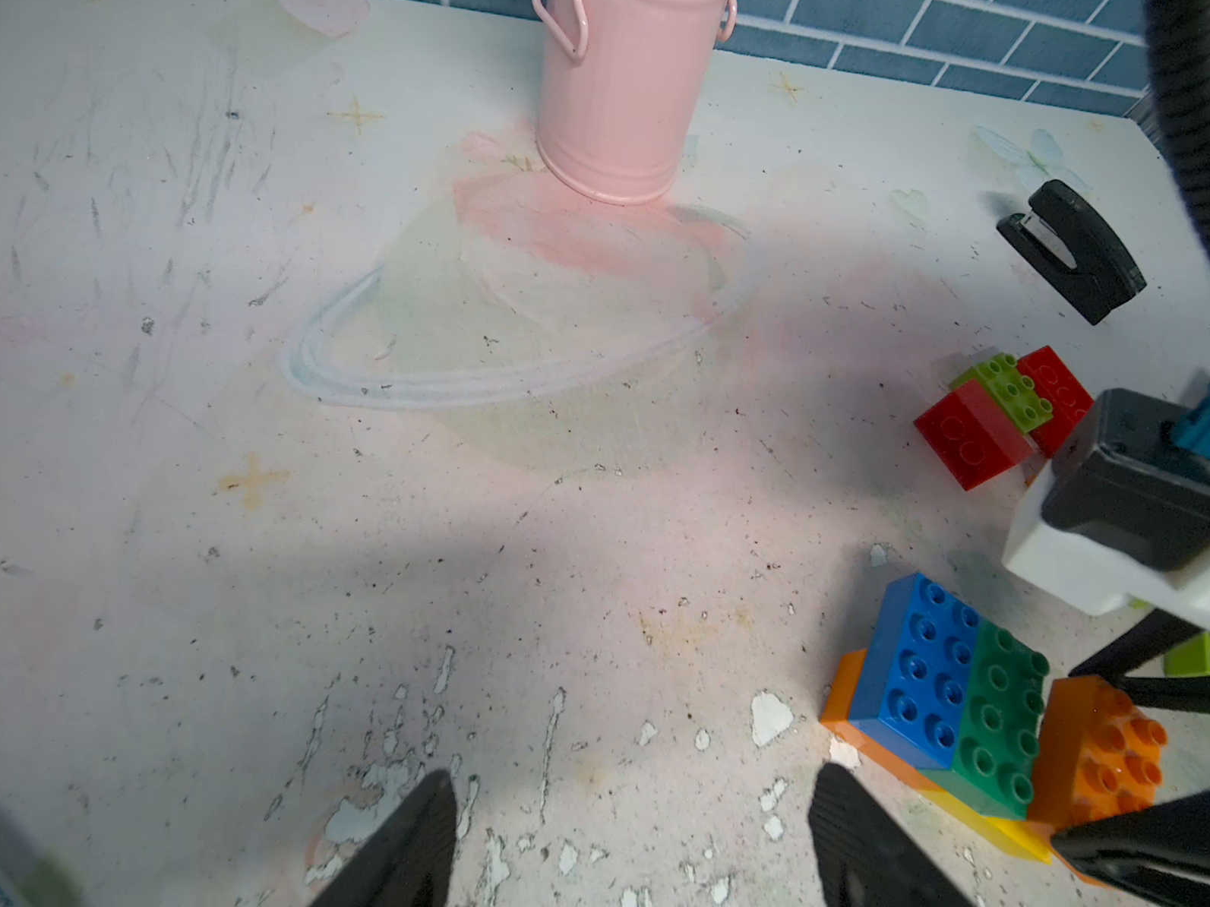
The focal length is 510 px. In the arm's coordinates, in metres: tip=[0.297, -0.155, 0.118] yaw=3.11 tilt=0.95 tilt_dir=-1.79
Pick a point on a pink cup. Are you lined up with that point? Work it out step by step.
Pink cup: pixel (623, 73)
Where the gripper would land if lowered straight down: (558, 760)
Error right in the image ~ 0.005 m
Error up in the image ~ 0.287 m
Image right, in the arm's axes = (cos(yaw), sin(yaw)) = (cos(3.11), sin(3.11)) = (-1.000, 0.032)
Image up, in the arm's axes = (-sin(yaw), cos(yaw)) = (-0.032, -1.000)
Move = error right * image right + error up * image up = 0.005 * (-1.000, 0.032) + 0.287 * (-0.032, -1.000) = (-0.014, -0.287) m
Goal = tip + move = (0.297, -0.155) + (-0.014, -0.287) = (0.283, -0.442) m
Distance to move = sqrt((-0.014)**2 + (-0.287)**2) = 0.287 m
Lined up (within 0.02 m)? 0.287 >= 0.02, so no
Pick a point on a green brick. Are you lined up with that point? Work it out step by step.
Green brick: pixel (988, 779)
Where the gripper would land if lowered straight down: (558, 760)
Error right in the image ~ 0.153 m
Error up in the image ~ -0.005 m
Image right, in the arm's axes = (cos(yaw), sin(yaw)) = (cos(3.11), sin(3.11)) = (-1.000, 0.032)
Image up, in the arm's axes = (-sin(yaw), cos(yaw)) = (-0.032, -1.000)
Move = error right * image right + error up * image up = 0.153 * (-1.000, 0.032) + (-0.005) * (-0.032, -1.000) = (-0.153, 0.010) m
Goal = tip + move = (0.297, -0.155) + (-0.153, 0.010) = (0.144, -0.145) m
Distance to move = sqrt((-0.153)**2 + 0.010**2) = 0.153 m
Lined up (within 0.02 m)? 0.153 >= 0.02, so no
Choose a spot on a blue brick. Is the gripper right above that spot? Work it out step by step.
Blue brick: pixel (907, 703)
Where the gripper would land if lowered straight down: (558, 760)
Error right in the image ~ 0.122 m
Error up in the image ~ 0.018 m
Image right, in the arm's axes = (cos(yaw), sin(yaw)) = (cos(3.11), sin(3.11)) = (-1.000, 0.032)
Image up, in the arm's axes = (-sin(yaw), cos(yaw)) = (-0.032, -1.000)
Move = error right * image right + error up * image up = 0.122 * (-1.000, 0.032) + 0.018 * (-0.032, -1.000) = (-0.123, -0.014) m
Goal = tip + move = (0.297, -0.155) + (-0.123, -0.014) = (0.174, -0.169) m
Distance to move = sqrt((-0.123)**2 + (-0.014)**2) = 0.124 m
Lined up (within 0.02 m)? 0.124 >= 0.02, so no
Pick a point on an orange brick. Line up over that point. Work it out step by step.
Orange brick: pixel (1094, 772)
Where the gripper would land if lowered straight down: (558, 760)
Error right in the image ~ 0.179 m
Error up in the image ~ -0.003 m
Image right, in the arm's axes = (cos(yaw), sin(yaw)) = (cos(3.11), sin(3.11)) = (-1.000, 0.032)
Image up, in the arm's axes = (-sin(yaw), cos(yaw)) = (-0.032, -1.000)
Move = error right * image right + error up * image up = 0.179 * (-1.000, 0.032) + (-0.003) * (-0.032, -1.000) = (-0.179, 0.009) m
Goal = tip + move = (0.297, -0.155) + (-0.179, 0.009) = (0.118, -0.146) m
Distance to move = sqrt((-0.179)**2 + 0.009**2) = 0.179 m
Lined up already (within 0.02 m)? 0.179 >= 0.02, so no
